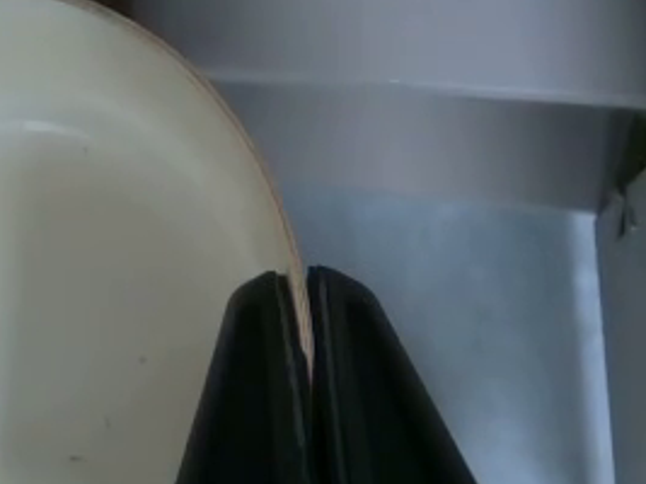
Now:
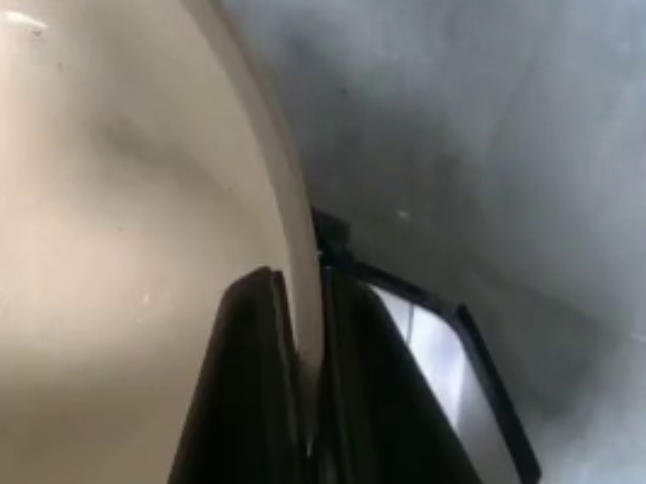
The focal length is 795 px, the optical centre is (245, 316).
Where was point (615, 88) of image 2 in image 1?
[402, 282]
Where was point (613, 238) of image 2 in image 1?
[434, 379]
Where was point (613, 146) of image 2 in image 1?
[413, 319]
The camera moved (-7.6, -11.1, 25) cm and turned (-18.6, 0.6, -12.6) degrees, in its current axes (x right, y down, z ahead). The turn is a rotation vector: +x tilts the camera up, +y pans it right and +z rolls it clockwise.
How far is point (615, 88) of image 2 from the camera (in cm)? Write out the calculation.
Same point in image 1: (402, 282)
Lens distortion: small
Without the rotation = (402, 282) rotated by (18.6, -0.6, 12.6) degrees = (436, 51)
Shift in x = 436 - 615 = -179 px
Pixels from centre = 436 - 245 = 191 px
Depth = (focal length · move right - pixels from centre · move ahead) / shift = (795 · (-7.6) - 191 · 25) / (-179) = (-6042 - 4775) / (-179) = -10817 / (-179) = 60.4 cm
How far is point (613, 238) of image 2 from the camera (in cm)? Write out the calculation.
Same point in image 1: (434, 379)
Lens distortion: small
Without the rotation = (434, 379) rotated by (18.6, -0.6, 12.6) degrees = (439, 159)
Shift in x = 439 - 613 = -174 px
Pixels from centre = 439 - 245 = 194 px
Depth = (focal length · move right - pixels from centre · move ahead) / shift = (795 · (-7.6) - 194 · 25) / (-174) = (-6042 - 4850) / (-174) = -10892 / (-174) = 62.6 cm
